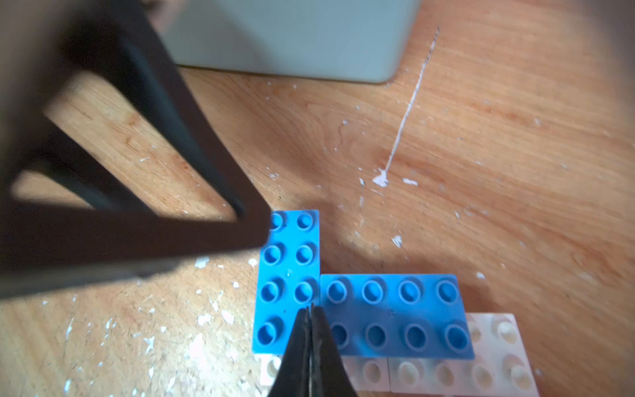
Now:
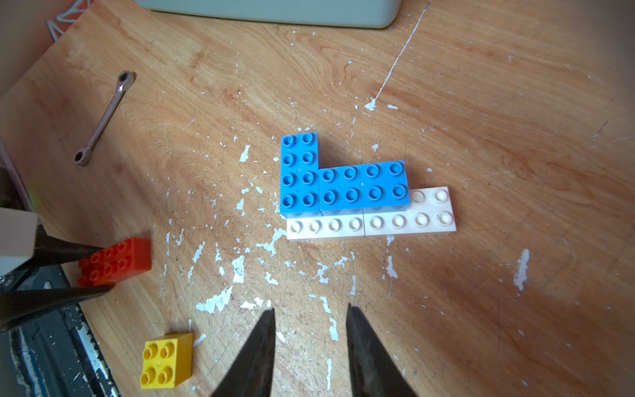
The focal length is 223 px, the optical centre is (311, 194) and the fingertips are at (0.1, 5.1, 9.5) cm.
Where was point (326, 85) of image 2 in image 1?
[317, 152]
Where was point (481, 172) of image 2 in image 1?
[551, 277]
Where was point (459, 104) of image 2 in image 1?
[494, 179]
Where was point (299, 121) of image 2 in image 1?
[284, 202]
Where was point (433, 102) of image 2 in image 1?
[461, 175]
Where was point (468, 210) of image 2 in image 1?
[552, 342]
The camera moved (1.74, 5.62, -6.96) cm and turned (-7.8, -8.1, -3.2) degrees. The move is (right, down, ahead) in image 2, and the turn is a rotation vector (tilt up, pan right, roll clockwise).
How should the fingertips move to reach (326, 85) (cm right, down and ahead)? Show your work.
In image 1: (317, 152)
Lens distortion: small, but non-square pixels can throw off triangulation
Estimated depth ≈ 25.1 cm
Right of the camera ≈ 1.7 cm
Down from the camera ≈ -11.4 cm
From the fingertips = (right, down, depth) - fingertips = (1.7, -11.4, 25.1) - (0.1, 5.1, 9.5) = (1.6, -16.5, 15.6) cm
Would closing now pinch that exact spot? no
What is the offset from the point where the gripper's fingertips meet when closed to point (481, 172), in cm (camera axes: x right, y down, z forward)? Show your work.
In image 1: (551, 277)
Lens distortion: small
Without the rotation = (551, 277) rotated by (7.8, 8.1, 3.2) degrees = (611, 271)
Disparity in x = 611 - 481 = 130 px
Pixels from centre = 611 - 311 = 300 px
Depth = (focal length * move right - pixels from centre * move ahead) / disparity = (223 * 1.74 - 300 * (-6.96)) / 130 = (388.02 - (-2088)) / 130 = 2476.02 / 130 = 19.0 cm
Right of the camera = (x - centre x) * depth / focal length = (481 - 311) * 19.0 / 223 = 14.5 cm
Down from the camera = (y - centre y) * depth / focal length = (172 - 194) * 19.0 / 223 = -1.9 cm
From the fingertips = (right, down, depth) - fingertips = (14.5, -1.9, 19.0) - (0.1, 5.1, 9.5) = (14.4, -7.0, 9.5) cm
Would closing now pinch that exact spot? no
